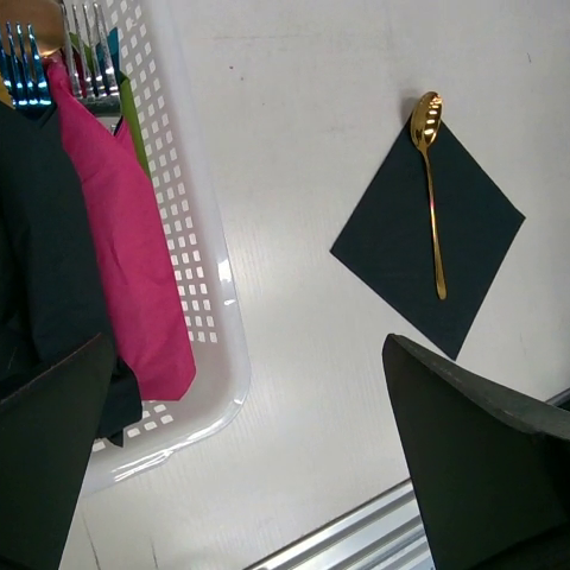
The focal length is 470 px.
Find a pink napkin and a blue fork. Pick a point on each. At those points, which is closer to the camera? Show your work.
Pink napkin: at (120, 196), depth: about 27.4 cm
Blue fork: at (25, 80), depth: about 24.8 cm
Comparison: 24.8 < 27.4
Closer to the camera: blue fork
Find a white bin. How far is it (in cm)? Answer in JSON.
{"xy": [170, 426], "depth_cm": 27.1}
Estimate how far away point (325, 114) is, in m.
0.425
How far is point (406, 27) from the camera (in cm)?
46.3
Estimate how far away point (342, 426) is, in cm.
44.2
